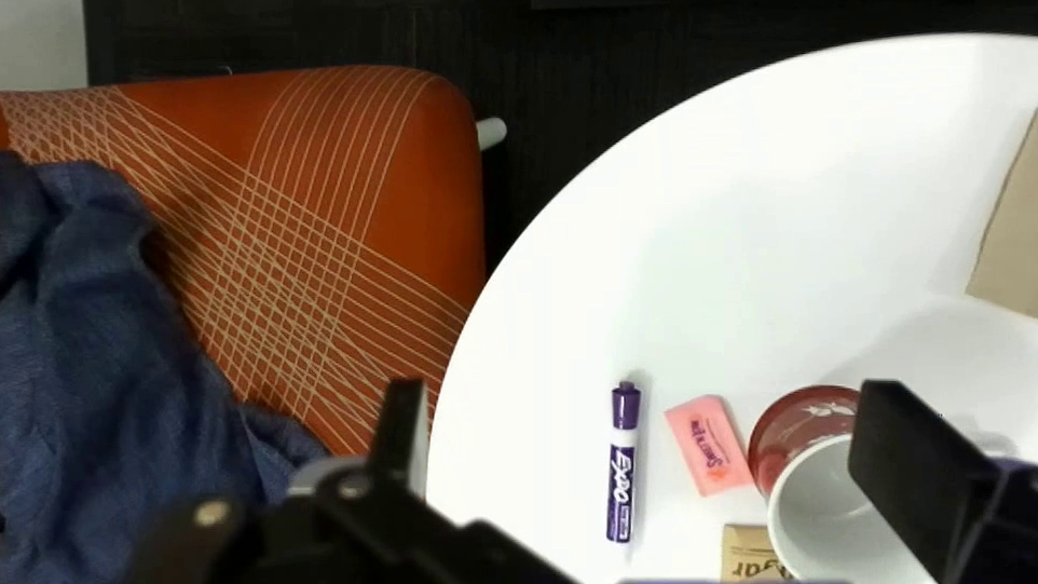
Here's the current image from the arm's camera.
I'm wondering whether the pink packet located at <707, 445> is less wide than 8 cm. Yes
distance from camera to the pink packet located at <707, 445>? 50.1 cm
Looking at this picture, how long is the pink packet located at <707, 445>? 6.3 cm
